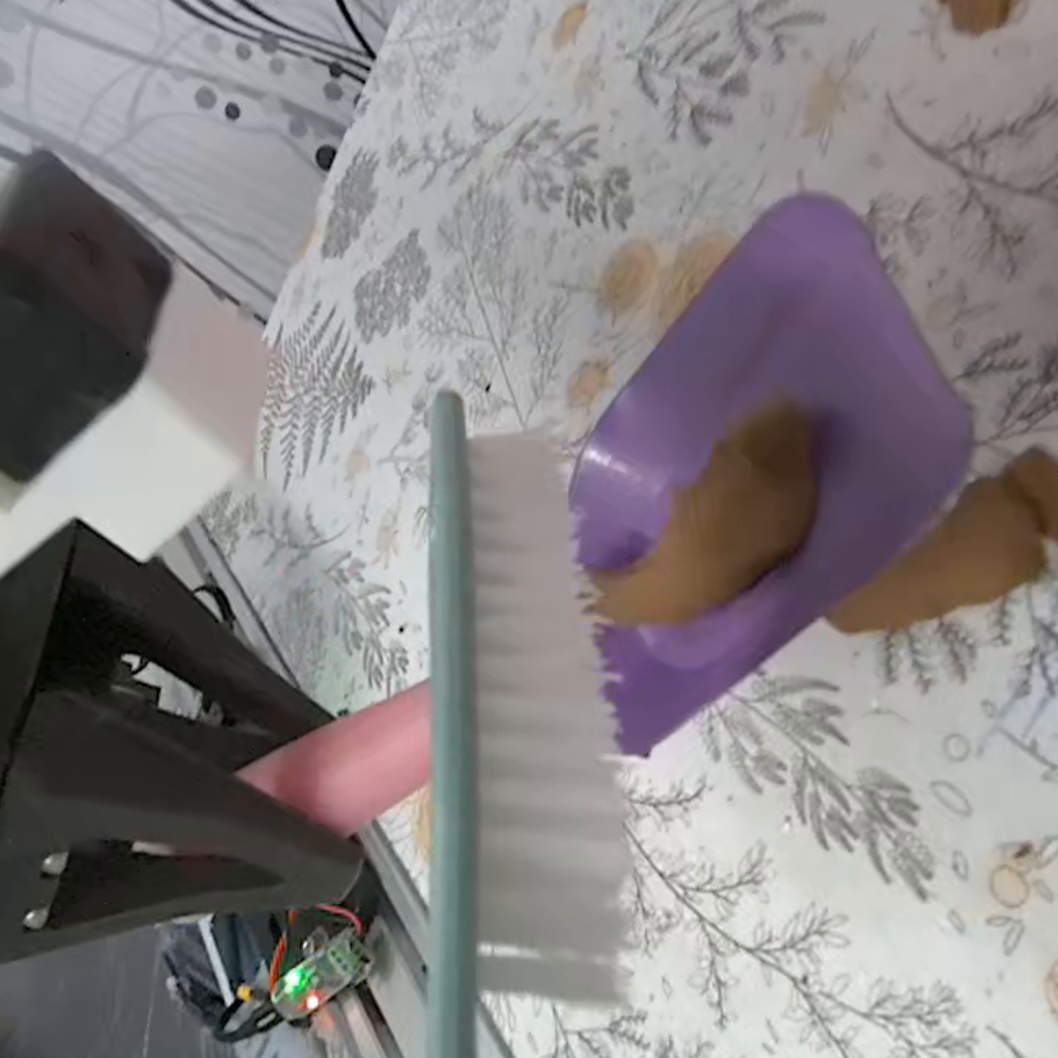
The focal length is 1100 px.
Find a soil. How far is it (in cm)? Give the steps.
Location: (721, 526)
Opposite edges: (676, 490), (765, 574)
Apparent span = sqrt((765 - 676)^2 + (574 - 490)^2) = 122 px
Physical span ≈ 2.1 cm
Distance = focal length * physical span / apparent span = 1100 * 2.1 / 122 = 18.9 cm
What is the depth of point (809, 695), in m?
0.31
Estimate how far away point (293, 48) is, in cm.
68.9
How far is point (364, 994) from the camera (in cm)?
44.4
